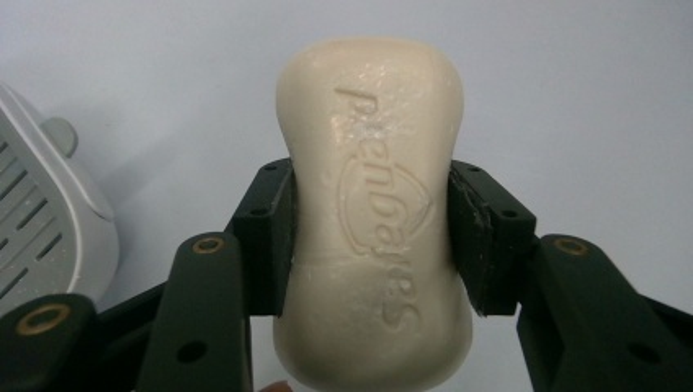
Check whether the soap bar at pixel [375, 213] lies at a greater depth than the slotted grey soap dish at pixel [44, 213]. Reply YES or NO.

NO.

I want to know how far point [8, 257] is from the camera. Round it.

15 centimetres.

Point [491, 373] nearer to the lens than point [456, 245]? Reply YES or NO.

NO.

